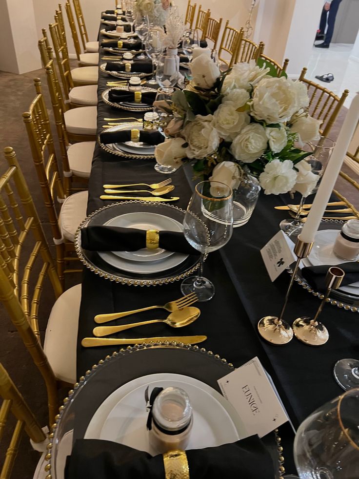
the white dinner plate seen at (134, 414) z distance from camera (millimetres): 862
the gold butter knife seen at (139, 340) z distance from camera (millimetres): 999
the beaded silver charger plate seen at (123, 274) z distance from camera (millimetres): 1114
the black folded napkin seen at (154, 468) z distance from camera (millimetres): 767
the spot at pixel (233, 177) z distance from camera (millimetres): 1079
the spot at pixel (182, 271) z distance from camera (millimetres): 1138
